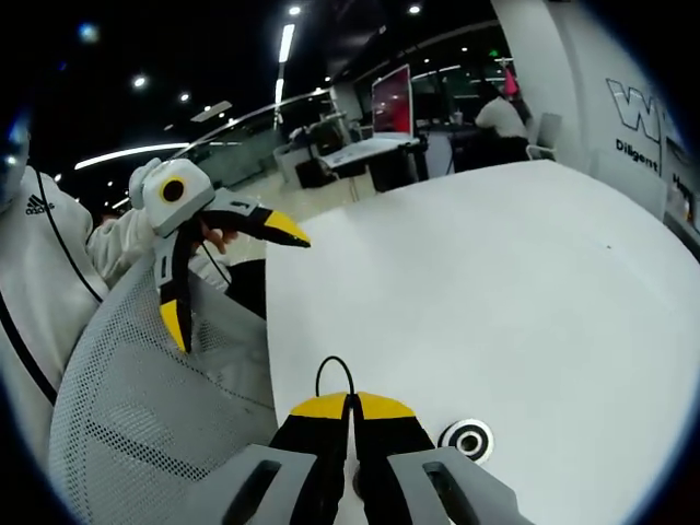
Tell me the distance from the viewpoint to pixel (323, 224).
0.50 m
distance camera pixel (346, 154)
0.63 m
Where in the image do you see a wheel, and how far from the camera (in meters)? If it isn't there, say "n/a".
(470, 441), 0.12 m
